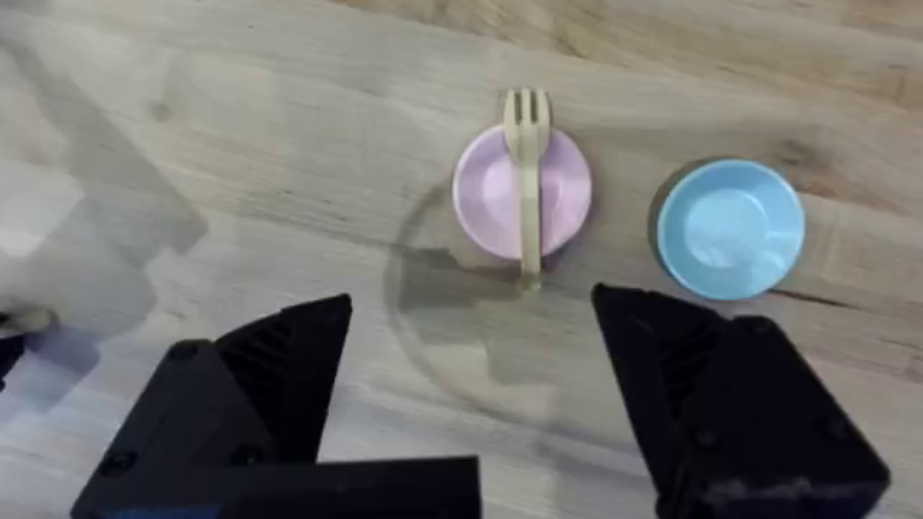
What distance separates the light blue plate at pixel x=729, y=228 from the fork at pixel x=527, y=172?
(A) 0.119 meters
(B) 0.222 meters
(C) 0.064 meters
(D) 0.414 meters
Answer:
A
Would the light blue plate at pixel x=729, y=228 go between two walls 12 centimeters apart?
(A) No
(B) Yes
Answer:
B
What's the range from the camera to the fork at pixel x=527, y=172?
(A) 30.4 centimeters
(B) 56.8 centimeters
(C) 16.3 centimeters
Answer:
A
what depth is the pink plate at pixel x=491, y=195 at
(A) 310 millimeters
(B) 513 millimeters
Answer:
A
